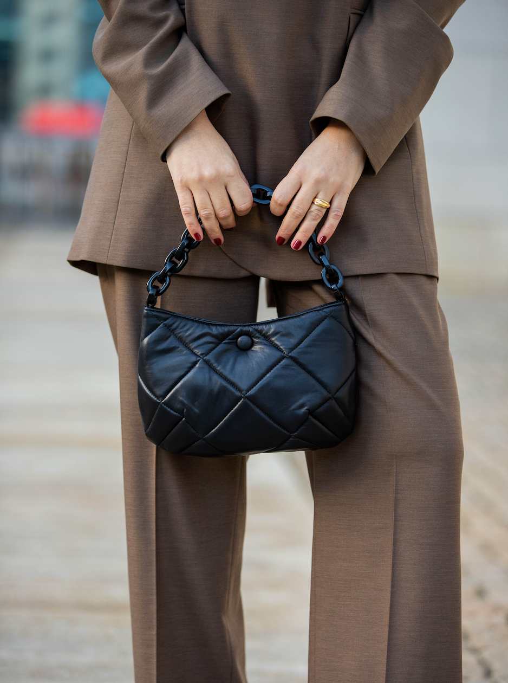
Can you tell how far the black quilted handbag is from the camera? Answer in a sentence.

It's about 5.0 ft away.

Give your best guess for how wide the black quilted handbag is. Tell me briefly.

Probably around 0.9 ft.

